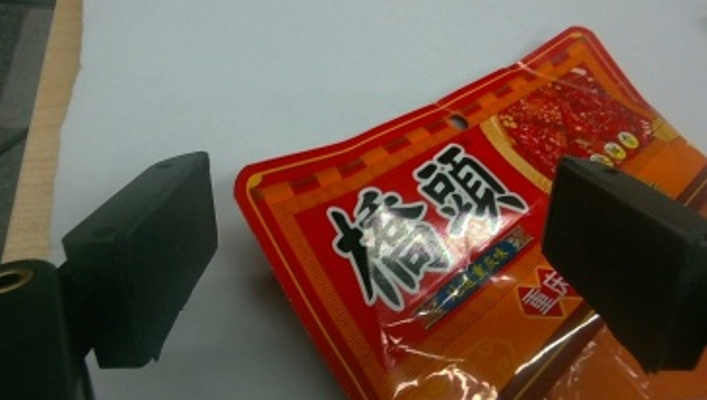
- the point at 443,230 distance to camera: 12.7 cm
- the point at 669,98 distance to camera: 20.0 cm
- the point at 377,183 distance to camera: 13.0 cm
- the point at 645,158 distance to camera: 16.3 cm
- the point at 270,189 distance to camera: 11.6 cm
